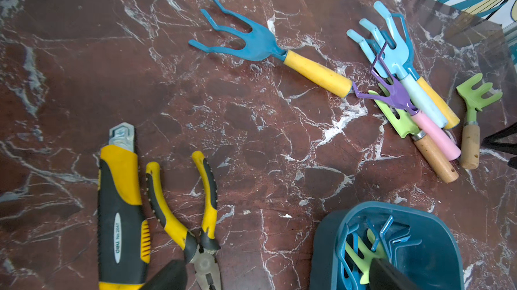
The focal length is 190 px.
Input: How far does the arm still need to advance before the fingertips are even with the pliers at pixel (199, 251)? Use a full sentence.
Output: Along the gripper's pointing direction, the pliers at pixel (199, 251) lie ahead of the fingertips by 0.067 m.
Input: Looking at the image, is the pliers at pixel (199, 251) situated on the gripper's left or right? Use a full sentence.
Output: To center on the pliers at pixel (199, 251), the arm must translate left.
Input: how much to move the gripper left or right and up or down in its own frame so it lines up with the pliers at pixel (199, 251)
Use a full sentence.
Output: To line the gripper up with the pliers at pixel (199, 251) in its own frame, it should move 0.075 m left and 0.073 m down.
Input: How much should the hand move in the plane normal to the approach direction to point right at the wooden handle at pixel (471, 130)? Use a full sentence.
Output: The sideways and vertical offset from the gripper's axis to the wooden handle at pixel (471, 130) is 0.354 m right and 0.029 m down.
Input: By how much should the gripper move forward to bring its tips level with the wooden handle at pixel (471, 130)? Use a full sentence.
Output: The forward distance from the fingertips along the tool axis to the wooden handle at pixel (471, 130) is 0.274 m.
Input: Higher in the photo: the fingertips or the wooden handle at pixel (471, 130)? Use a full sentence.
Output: In the photo, the wooden handle at pixel (471, 130) appears higher than the fingertips.
